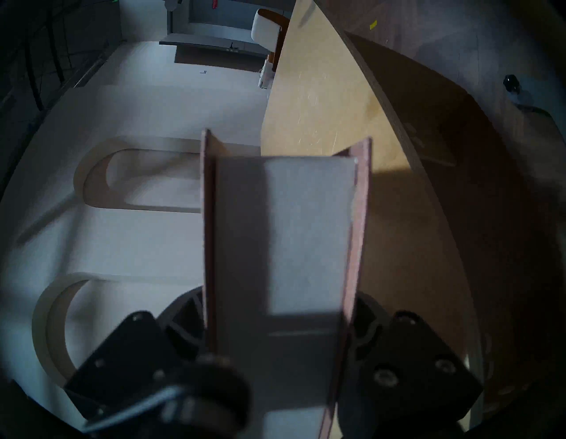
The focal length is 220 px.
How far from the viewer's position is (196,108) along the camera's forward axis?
217.0 centimetres

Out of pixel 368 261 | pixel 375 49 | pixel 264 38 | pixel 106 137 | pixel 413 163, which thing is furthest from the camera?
pixel 264 38

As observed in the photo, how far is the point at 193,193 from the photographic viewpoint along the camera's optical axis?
189.9 cm

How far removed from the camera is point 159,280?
4.578 ft

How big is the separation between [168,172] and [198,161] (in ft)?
1.016

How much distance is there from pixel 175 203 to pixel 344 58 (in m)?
1.832

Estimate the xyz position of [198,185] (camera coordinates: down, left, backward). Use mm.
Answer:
(-295, 729, -1954)

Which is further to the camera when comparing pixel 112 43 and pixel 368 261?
pixel 112 43

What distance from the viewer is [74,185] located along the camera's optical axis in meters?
1.472

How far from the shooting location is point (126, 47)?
2.873 m

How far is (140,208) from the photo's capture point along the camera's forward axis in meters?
1.722

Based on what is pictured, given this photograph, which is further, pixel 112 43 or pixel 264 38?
pixel 112 43

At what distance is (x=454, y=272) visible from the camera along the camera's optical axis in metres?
0.128

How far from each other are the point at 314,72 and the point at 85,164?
2.210 meters

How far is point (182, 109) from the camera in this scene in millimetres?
2117

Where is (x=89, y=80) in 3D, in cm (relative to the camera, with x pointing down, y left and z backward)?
(-192.5, 263.7, -236.3)

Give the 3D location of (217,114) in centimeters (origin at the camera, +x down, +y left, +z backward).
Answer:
(-109.3, 63.6, -218.9)

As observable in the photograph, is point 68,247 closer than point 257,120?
Yes

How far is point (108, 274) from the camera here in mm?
1265

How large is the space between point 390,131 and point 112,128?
2.467 meters

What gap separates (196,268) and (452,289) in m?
1.491

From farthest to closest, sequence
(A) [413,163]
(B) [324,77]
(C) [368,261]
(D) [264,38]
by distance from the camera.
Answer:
(D) [264,38]
(B) [324,77]
(C) [368,261]
(A) [413,163]

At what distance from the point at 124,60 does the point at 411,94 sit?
13.048 feet
